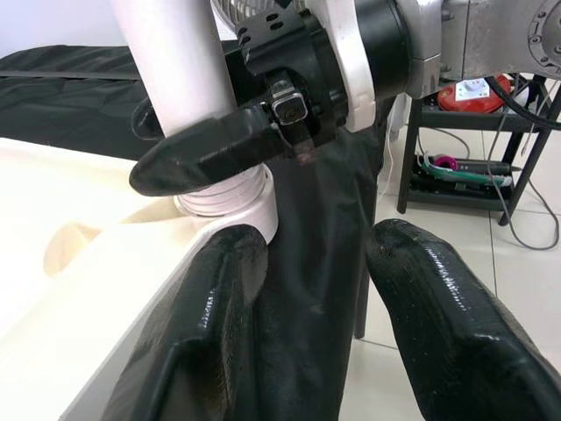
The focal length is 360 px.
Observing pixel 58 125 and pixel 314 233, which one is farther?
pixel 58 125

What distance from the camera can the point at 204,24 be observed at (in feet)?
0.476

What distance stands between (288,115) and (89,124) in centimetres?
28.4

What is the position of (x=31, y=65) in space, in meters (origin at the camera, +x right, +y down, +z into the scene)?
(-0.343, -0.194, 0.488)

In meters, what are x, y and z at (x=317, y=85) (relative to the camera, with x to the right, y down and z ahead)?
(0.014, -0.045, 0.133)

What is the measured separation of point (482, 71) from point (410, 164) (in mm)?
885

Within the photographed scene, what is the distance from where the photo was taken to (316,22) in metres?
0.127

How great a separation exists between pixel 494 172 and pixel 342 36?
3.416 feet

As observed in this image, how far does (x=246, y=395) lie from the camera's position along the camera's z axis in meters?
0.161

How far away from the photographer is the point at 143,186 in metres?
0.156

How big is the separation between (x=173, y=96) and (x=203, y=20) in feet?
0.107

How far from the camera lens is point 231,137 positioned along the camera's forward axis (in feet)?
0.450

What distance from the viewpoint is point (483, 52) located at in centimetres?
13.8

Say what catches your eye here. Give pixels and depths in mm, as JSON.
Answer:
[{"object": "ribbed collar", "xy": [229, 197], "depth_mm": 179}]

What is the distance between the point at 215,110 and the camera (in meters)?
0.154

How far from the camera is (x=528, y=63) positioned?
0.139 m

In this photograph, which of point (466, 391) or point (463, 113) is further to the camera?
point (463, 113)

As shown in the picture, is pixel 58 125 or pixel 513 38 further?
pixel 58 125
